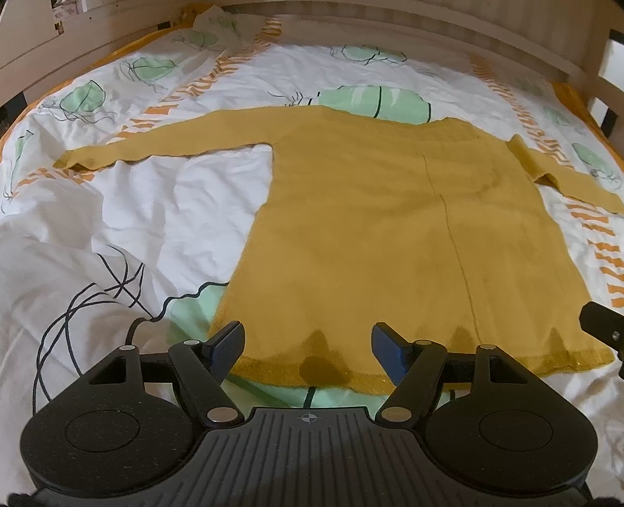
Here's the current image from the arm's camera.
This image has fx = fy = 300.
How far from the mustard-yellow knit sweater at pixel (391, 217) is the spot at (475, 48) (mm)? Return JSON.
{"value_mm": 1125}

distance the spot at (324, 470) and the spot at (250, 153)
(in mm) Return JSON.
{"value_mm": 366}

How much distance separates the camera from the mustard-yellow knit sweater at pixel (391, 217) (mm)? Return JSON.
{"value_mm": 278}

